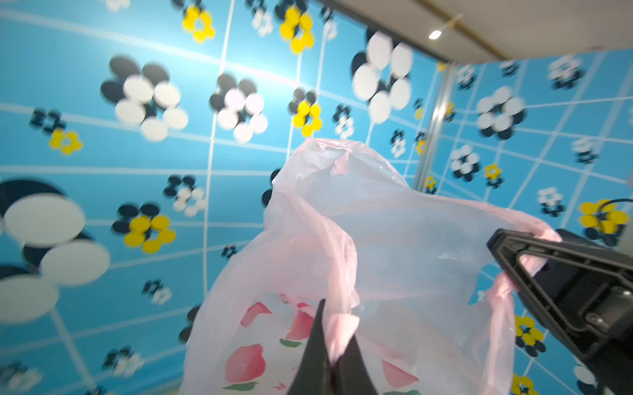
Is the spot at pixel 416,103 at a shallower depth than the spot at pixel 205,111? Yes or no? No.
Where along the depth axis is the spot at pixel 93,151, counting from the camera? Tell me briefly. Estimated at 40 cm.
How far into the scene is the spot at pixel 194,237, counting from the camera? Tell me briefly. Maybe 53 cm.
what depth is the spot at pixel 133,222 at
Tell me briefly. About 46 cm from the camera.
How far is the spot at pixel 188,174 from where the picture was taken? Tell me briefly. Somewhere near 49 cm.
